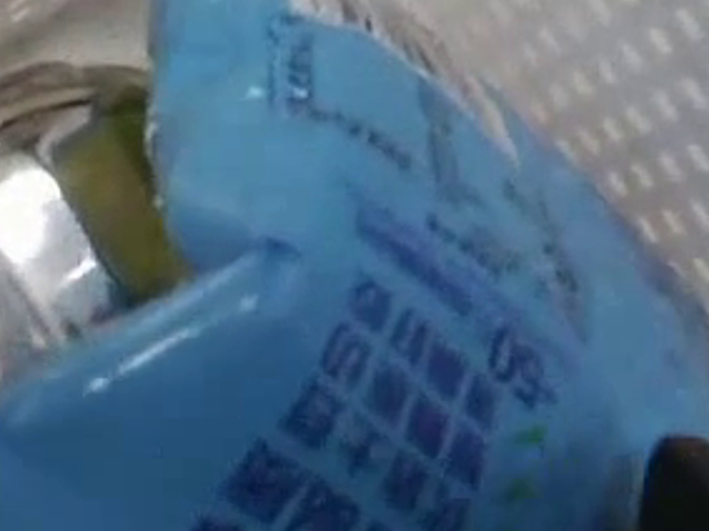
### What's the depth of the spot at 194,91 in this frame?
11.5 cm

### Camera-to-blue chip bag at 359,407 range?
10.4 cm

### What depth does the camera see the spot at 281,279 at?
10.0 cm

